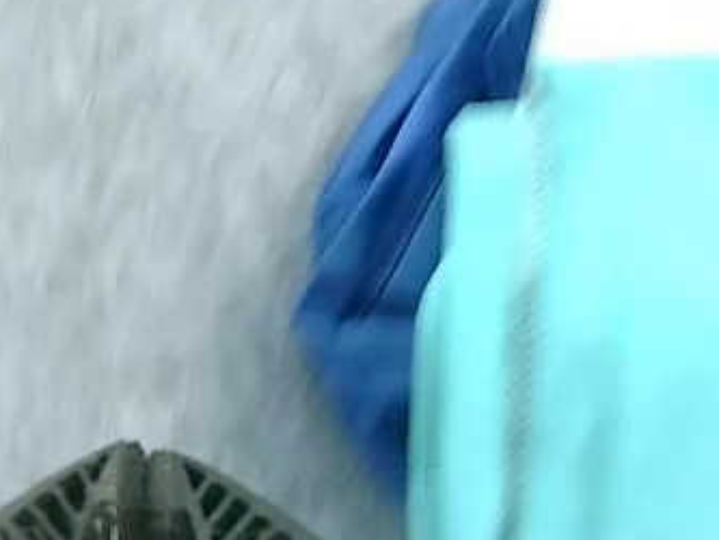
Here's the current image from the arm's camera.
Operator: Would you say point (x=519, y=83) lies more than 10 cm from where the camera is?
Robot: yep
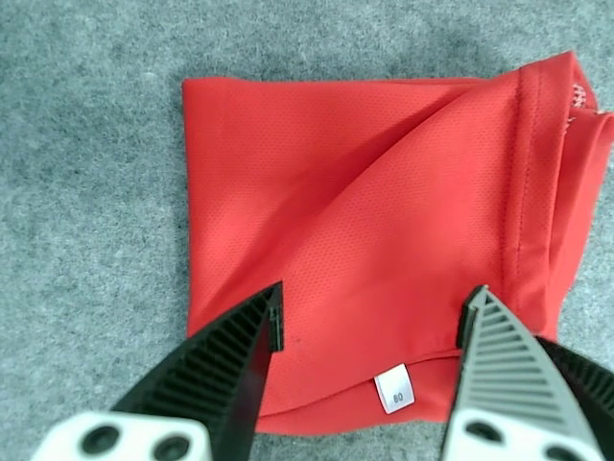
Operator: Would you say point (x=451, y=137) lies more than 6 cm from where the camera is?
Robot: yep
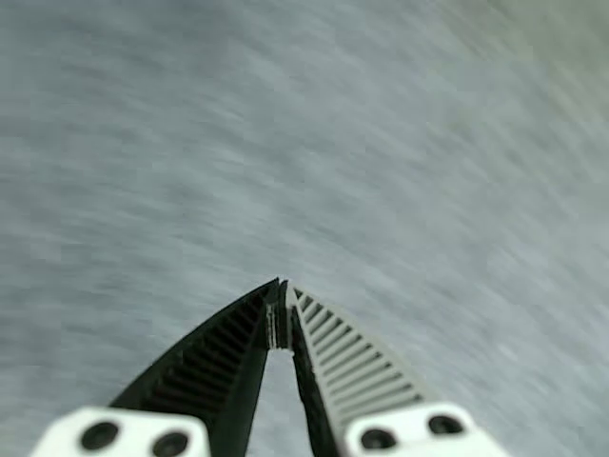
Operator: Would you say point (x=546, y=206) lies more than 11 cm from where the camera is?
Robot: yep
